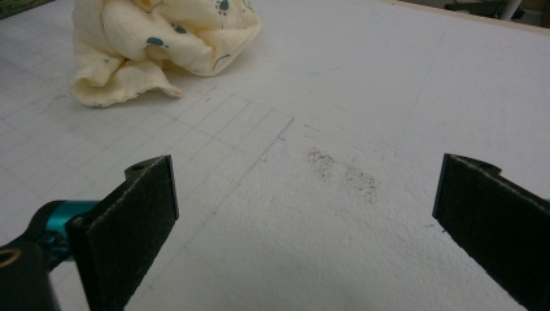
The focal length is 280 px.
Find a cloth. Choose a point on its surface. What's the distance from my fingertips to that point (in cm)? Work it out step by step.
Where the fingertips would meet: at (297, 171), depth ≈ 11.2 cm
Cloth: at (136, 35), depth ≈ 20.6 cm
Ahead = object depth − fingertip depth = 20.6 − 11.2 = 9.4 cm
Right of the fingertips ≈ -11.0 cm
Down from the fingertips ≈ -9.5 cm
Distance = √(ahead² + right² + down²) = √(9.4² + (-11.0)² + (-9.5)²) = 17.3 cm
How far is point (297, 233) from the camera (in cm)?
15.3
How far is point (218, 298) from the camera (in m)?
0.131
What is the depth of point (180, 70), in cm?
26.2
